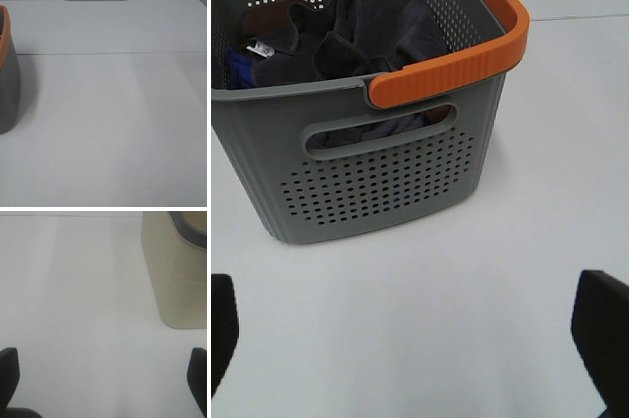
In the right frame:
sideways move to the grey basket at (381, 186) (cm; count left as positive): 1.7
depth of the grey basket at (381, 186) (cm): 37.7
